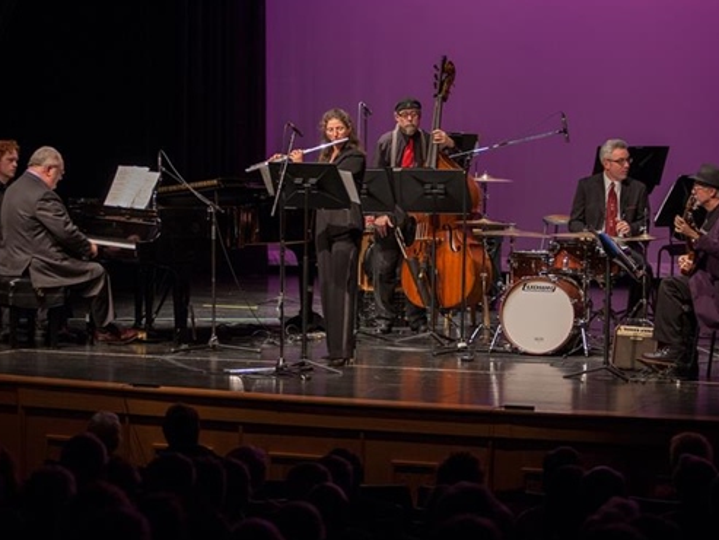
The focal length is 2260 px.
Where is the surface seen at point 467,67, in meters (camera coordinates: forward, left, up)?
(24.35, -1.16, 2.18)

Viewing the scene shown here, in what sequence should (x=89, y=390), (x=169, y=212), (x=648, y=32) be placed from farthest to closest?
(x=648, y=32), (x=169, y=212), (x=89, y=390)

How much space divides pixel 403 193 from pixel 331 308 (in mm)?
1151

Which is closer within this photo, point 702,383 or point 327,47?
point 702,383

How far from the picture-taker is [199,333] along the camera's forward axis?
17.3 m

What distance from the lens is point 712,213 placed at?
46.8 ft

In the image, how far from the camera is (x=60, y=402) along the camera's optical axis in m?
12.5

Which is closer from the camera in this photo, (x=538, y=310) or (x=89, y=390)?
(x=89, y=390)

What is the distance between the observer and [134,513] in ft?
20.3

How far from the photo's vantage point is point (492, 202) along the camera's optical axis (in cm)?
2463

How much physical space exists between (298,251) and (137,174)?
1805 mm

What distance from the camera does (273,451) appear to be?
11888 mm

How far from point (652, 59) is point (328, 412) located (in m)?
12.6

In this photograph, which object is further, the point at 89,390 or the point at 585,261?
the point at 585,261

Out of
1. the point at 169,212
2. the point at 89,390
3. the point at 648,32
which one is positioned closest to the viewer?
the point at 89,390

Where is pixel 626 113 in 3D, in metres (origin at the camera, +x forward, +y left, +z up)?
(23.78, -2.81, 1.65)

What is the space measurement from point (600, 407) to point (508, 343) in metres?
4.66

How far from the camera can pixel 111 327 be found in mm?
16576

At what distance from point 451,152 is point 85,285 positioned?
4.25 metres

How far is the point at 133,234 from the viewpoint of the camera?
52.6 feet

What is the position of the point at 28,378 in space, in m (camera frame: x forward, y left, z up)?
(12.64, 1.85, -0.61)

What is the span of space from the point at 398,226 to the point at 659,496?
23.0 feet

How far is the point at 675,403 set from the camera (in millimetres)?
12398
